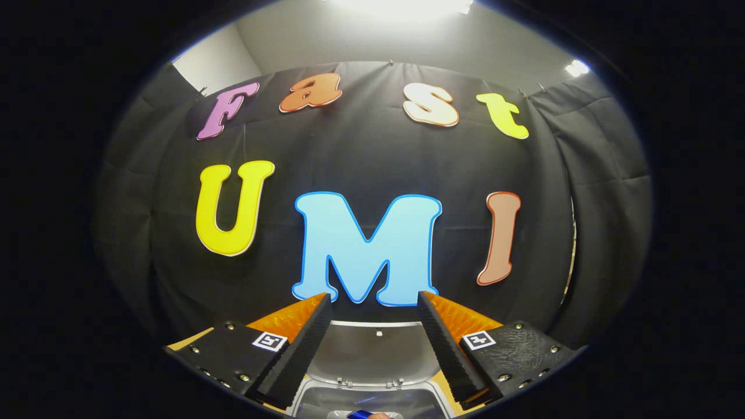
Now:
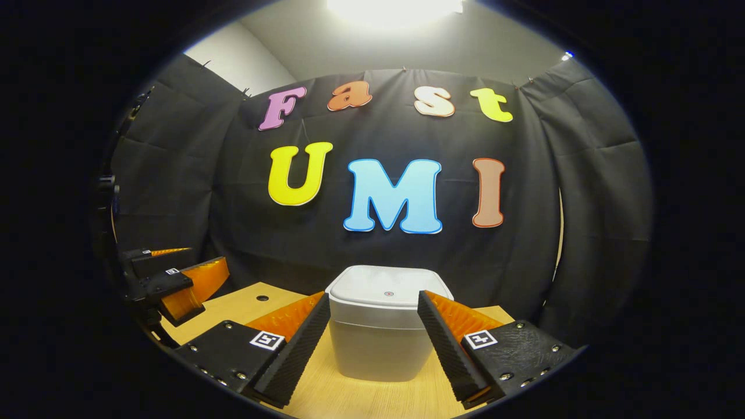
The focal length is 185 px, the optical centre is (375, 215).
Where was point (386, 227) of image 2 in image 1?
[356, 299]
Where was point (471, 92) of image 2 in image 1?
[478, 96]
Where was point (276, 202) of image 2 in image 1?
[206, 247]
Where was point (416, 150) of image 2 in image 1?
[404, 177]
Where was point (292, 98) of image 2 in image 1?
[241, 96]
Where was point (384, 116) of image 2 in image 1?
[357, 122]
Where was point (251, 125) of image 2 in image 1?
[191, 133]
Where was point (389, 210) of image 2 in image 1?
[359, 276]
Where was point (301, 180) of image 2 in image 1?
[232, 219]
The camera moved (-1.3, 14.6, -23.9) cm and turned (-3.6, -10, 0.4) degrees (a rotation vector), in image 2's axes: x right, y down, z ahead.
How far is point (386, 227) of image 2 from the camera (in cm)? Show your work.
Same point in image 1: (356, 299)
Lens distortion: too large to triangulate
Depth ≈ 62.8 cm
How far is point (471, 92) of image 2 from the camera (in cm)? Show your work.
Same point in image 1: (478, 96)
Lens distortion: too large to triangulate
Depth ≈ 60.6 cm
